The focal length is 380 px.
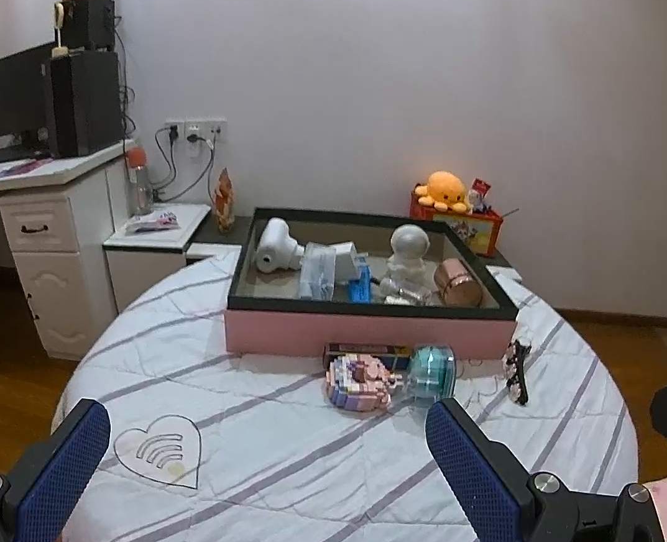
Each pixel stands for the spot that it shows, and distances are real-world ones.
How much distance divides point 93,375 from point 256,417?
0.15 meters

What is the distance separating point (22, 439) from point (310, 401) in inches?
45.60

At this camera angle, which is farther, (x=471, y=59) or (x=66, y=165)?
(x=471, y=59)

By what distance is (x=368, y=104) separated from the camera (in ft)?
4.43

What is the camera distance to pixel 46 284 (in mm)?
1009

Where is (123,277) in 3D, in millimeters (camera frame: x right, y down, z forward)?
(-721, 17, 1184)

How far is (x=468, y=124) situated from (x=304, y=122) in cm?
65.4

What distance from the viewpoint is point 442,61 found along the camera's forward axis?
1278mm

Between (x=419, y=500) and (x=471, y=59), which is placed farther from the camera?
(x=471, y=59)

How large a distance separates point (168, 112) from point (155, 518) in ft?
4.78

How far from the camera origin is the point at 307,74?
1.28 meters

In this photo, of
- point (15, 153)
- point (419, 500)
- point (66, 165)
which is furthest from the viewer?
point (15, 153)

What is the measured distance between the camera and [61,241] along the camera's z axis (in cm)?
94.7

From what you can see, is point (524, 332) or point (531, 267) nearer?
point (524, 332)

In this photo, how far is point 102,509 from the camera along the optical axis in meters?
0.18

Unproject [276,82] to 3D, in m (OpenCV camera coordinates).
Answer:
(-0.183, -0.699, 1.287)

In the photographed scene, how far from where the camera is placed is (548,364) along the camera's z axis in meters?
0.37

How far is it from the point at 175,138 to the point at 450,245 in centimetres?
121.4

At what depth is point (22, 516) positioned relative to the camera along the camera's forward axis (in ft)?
0.14

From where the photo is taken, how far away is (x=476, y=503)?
0.250 feet

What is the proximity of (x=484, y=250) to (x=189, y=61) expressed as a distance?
4.324ft

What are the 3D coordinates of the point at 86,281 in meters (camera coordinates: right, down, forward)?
(-0.778, 0.026, 1.038)

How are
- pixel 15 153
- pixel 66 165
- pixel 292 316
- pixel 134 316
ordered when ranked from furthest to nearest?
pixel 15 153, pixel 66 165, pixel 134 316, pixel 292 316
